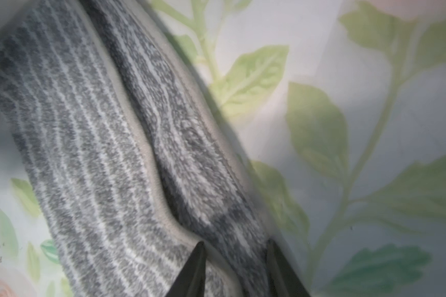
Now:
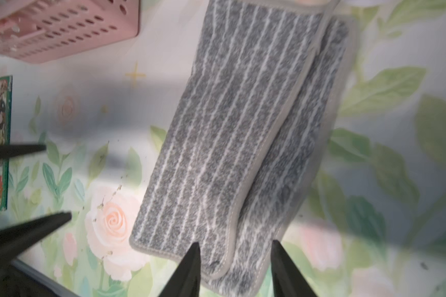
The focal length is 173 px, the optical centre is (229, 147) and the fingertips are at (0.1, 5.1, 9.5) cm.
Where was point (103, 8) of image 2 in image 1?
out of view
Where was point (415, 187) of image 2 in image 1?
[303, 212]
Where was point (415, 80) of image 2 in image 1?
[277, 64]
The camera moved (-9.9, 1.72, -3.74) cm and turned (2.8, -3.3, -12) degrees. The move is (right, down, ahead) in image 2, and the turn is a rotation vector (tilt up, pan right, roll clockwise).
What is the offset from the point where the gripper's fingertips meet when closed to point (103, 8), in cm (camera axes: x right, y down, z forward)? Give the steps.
In image 1: out of view, so can't triangulate
Depth by eye ≈ 17.0 cm
Right of the camera ≈ -12.5 cm
Down from the camera ≈ -12.8 cm
From the fingertips = (right, down, depth) - fingertips = (-12.5, -12.8, 17.0) - (0.1, 5.1, 9.5) = (-12.6, -17.9, 7.5) cm
Between the fingers? no
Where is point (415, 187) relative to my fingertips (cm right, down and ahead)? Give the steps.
In image 1: (303, 212)
Lens distortion: small
Corrected for the turn = (303, 212) rotated by (-2.8, 3.3, 12) degrees = (300, 239)
Parallax in x = 300 - 415 = -115 px
Pixels from centre = 300 - 229 = 71 px
Depth = (focal length · move right - pixels from centre · move ahead) / parallax = (173 · (-9.9) - 71 · (-3.74)) / (-115) = (-1712.7 - (-265.54)) / (-115) = -1447.16 / (-115) = 12.6 cm
Right of the camera ≈ 13.6 cm
Down from the camera ≈ 2.7 cm
From the fingertips = (right, down, depth) - fingertips = (13.6, 2.7, 12.6) - (0.1, 5.1, 9.5) = (13.5, -2.4, 3.1) cm
Between the fingers? no
